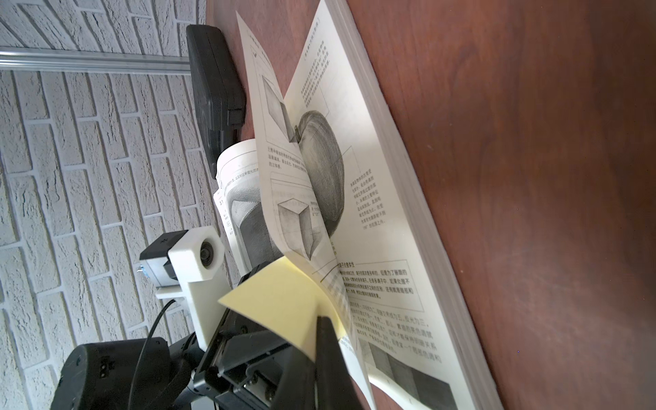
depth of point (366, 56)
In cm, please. ~14.0 cm.
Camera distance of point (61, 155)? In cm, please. ~58.5 cm.
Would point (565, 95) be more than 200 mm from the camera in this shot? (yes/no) No.
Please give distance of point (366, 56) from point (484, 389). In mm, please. ~182 mm.
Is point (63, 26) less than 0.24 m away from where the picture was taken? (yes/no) No.
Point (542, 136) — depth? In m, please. ~0.083 m.
